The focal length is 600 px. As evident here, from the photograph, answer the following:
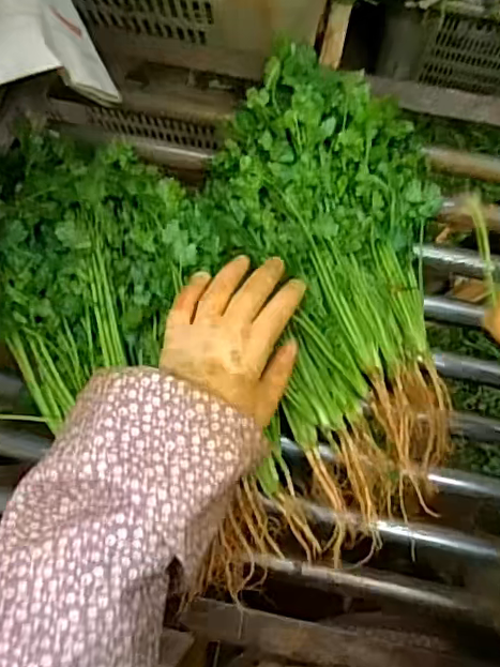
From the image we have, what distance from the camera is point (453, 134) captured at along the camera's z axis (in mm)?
1374

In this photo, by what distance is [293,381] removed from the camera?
483 mm

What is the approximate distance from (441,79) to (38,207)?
1.115 meters

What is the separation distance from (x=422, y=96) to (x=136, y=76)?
0.315m

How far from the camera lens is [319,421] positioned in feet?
1.572

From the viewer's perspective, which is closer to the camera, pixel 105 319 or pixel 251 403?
pixel 251 403

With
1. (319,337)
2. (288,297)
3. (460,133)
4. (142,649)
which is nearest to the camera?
(142,649)

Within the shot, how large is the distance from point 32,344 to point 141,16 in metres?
0.364

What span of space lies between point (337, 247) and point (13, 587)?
32.0cm

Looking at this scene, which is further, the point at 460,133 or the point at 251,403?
the point at 460,133

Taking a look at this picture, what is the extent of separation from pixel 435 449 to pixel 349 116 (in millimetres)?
288

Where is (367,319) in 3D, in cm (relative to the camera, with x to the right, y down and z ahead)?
(9.6, -1.1, 48.2)

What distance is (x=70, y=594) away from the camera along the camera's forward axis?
32.1 centimetres

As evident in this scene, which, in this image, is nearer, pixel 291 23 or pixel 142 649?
pixel 142 649

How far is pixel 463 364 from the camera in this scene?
518 mm

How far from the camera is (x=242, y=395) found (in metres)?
0.381

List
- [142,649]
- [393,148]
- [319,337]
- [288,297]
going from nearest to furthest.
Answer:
[142,649] → [288,297] → [319,337] → [393,148]

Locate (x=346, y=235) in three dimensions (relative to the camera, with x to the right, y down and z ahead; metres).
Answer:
(0.077, -0.079, 0.475)

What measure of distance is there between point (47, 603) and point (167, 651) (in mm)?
309

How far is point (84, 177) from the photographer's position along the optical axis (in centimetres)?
47.7

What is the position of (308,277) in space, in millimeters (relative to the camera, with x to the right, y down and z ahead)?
(47, -44, 474)

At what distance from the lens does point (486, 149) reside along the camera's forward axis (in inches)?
54.11

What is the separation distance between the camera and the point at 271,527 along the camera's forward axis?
0.468 metres
